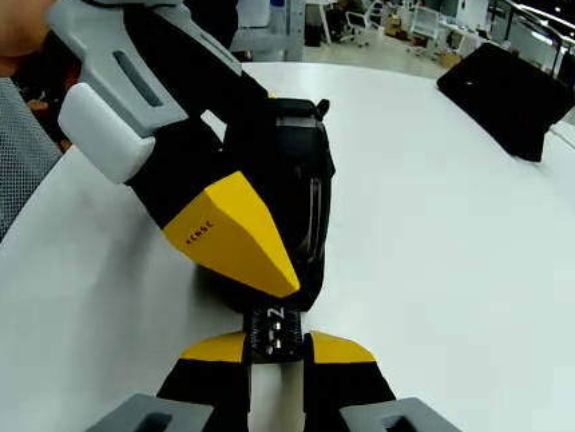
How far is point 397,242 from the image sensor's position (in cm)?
17.7

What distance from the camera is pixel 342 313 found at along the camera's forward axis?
142 millimetres

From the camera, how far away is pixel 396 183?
0.221 meters

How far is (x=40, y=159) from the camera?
0.212 meters

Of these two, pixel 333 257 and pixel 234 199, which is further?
pixel 333 257

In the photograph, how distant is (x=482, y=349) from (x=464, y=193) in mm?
145

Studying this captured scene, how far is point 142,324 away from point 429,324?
0.509 ft

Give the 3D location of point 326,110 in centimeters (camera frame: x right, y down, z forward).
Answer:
(4.6, -12.0, 30.6)

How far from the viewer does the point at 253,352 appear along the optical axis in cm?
10.8

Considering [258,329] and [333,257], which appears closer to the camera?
[258,329]

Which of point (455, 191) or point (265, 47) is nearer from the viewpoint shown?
point (455, 191)

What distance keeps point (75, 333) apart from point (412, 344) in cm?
18.2

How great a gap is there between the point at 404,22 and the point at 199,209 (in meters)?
5.212

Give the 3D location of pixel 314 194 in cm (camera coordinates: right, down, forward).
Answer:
(1.0, -0.8, 10.0)

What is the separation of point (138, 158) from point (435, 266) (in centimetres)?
17.4

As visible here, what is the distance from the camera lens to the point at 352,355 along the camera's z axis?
0.087 metres

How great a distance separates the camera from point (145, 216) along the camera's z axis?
0.595 feet

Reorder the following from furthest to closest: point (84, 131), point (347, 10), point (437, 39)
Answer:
point (437, 39)
point (347, 10)
point (84, 131)

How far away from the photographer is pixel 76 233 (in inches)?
6.44

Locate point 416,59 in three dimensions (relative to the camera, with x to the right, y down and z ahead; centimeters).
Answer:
(183.6, -214.6, 322.8)

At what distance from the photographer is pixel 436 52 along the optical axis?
3.442m

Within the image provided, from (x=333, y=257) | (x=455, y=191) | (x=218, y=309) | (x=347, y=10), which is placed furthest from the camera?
(x=347, y=10)

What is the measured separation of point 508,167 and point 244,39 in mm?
842
